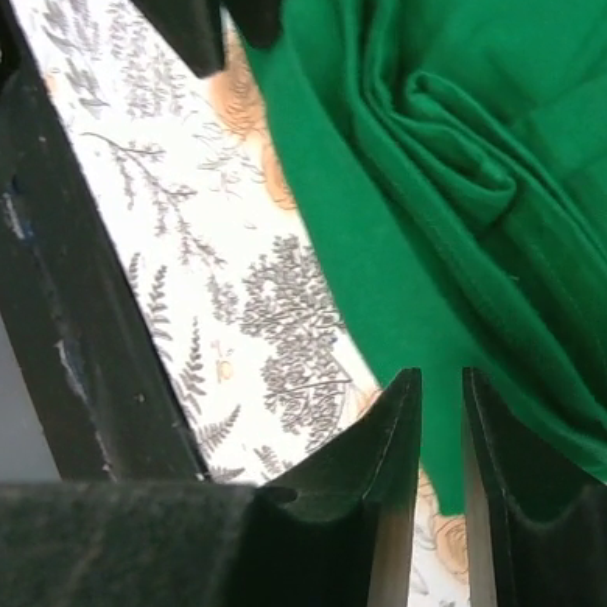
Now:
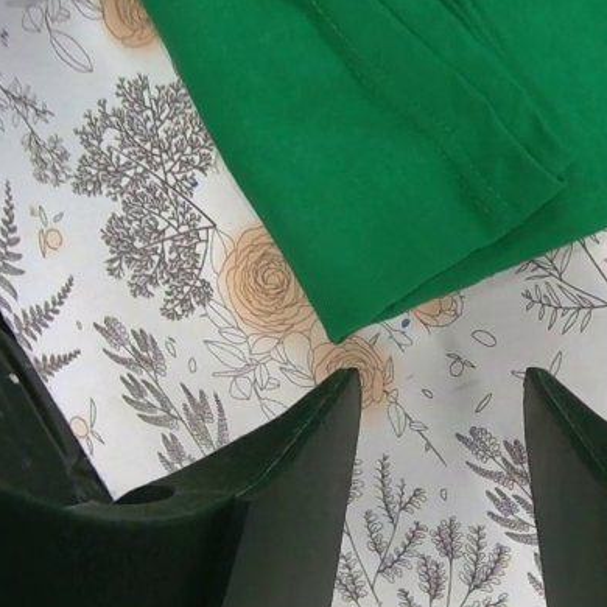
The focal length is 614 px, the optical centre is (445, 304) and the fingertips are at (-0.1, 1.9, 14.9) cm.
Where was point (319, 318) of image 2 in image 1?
[434, 498]
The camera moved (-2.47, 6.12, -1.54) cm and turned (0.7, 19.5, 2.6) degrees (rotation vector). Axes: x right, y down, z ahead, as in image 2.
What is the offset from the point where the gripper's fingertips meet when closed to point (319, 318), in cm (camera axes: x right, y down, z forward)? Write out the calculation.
In image 1: (434, 498)
Lens distortion: small
Without the rotation = (434, 498) rotated by (-0.7, -19.5, -2.6) degrees = (225, 525)
Parallax in y = 525 − 318 = 207 px
Pixels from centre = 525 − 304 = 221 px
Depth = (focal length × move down − pixels from centre × move ahead) / parallax = (614 × 6.12 − 221 × (-1.54)) / 207 = (3757.68 − (-340.34)) / 207 = 4098.02 / 207 = 19.8 cm
Right of the camera = (x − centre x) × depth / focal length = (319 − 445) × 19.8 / 614 = -4.1 cm
Down from the camera = (y − centre y) × depth / focal length = (318 − 304) × 19.8 / 614 = 0.5 cm
From the fingertips = (right, down, depth) − fingertips = (-4.1, 0.5, 19.8) − (-0.1, 1.9, 14.9) = (-4.0, -1.4, 4.9) cm
Would closing now pinch that exact spot? no
